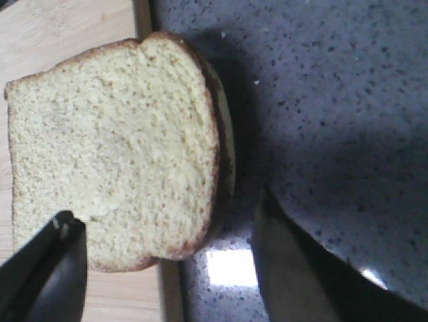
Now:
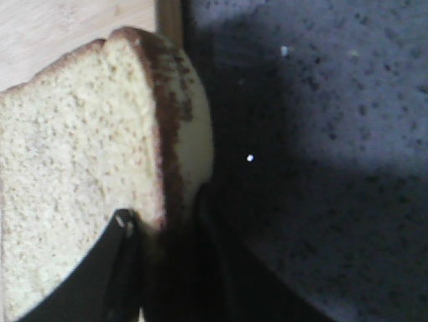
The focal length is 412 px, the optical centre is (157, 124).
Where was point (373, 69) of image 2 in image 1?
[278, 38]
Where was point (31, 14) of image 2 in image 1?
[23, 28]
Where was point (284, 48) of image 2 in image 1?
[223, 32]
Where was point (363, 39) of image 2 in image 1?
[271, 21]
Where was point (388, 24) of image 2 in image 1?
[284, 11]
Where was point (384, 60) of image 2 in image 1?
[284, 32]
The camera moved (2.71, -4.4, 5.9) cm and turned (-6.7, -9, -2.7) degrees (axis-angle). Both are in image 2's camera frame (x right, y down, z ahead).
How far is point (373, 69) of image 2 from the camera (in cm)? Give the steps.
Same point in image 1: (278, 38)
Lens distortion: small
Corrected for the turn = (278, 38) rotated by (6.7, 9, 2.7) degrees = (363, -13)
Disparity in y = -13 − 69 = -82 px
Pixels from centre = -13 − 124 = -137 px
Depth = (focal length × move down − pixels from centre × move ahead) / disparity = (412 × (-4.4) − (-137) × 5.9) / (-82) = (-1812.8 − (-808.3)) / (-82) = -1004.5 / (-82) = 12.2 cm
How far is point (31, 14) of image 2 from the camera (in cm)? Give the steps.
Same point in image 1: (23, 28)
Lens distortion: small
Corrected for the turn = (23, 28) rotated by (6.7, 9, 2.7) degrees = (94, -25)
Disparity in x = 94 − 31 = 63 px
Pixels from centre = 94 − 157 = -63 px
Depth = (focal length × move right − pixels from centre × move ahead) / disparity = (412 × 2.71 − (-63) × 5.9) / 63 = (1116.52 − (-371.7)) / 63 = 1488.22 / 63 = 23.6 cm
